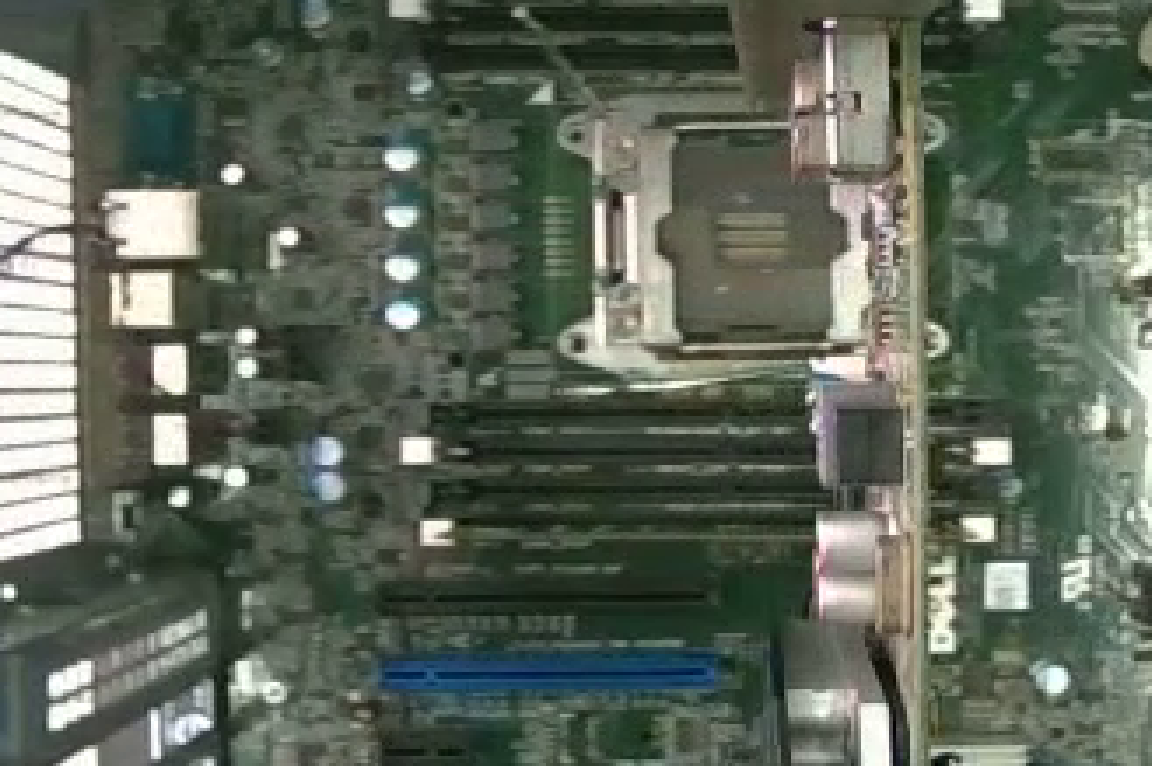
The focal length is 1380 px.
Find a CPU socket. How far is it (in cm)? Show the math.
Position in the image: (726, 260)
Edge pixels: (716, 96), (716, 372)
Size in the image = 372 - 96 = 276 px
Real size ≈ 7.3 cm
Depth = focal length × real size / size in the image = 1380 × 7.3 / 276 = 36.5 cm
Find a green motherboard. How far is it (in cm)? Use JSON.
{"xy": [460, 505], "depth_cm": 36.3}
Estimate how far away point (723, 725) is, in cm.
37.3
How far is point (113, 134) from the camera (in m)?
0.346
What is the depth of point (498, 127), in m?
0.361
